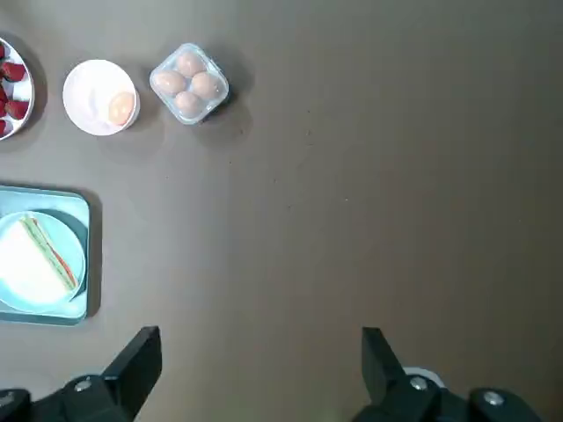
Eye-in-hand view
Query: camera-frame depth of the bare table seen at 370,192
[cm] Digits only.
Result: 61.4
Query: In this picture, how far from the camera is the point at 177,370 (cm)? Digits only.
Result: 65.4
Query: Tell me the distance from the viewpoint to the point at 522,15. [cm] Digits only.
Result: 57.7
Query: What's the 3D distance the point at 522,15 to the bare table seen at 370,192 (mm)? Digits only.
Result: 392
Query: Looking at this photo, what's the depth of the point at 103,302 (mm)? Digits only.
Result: 638
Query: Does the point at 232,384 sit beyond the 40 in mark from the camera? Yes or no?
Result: no
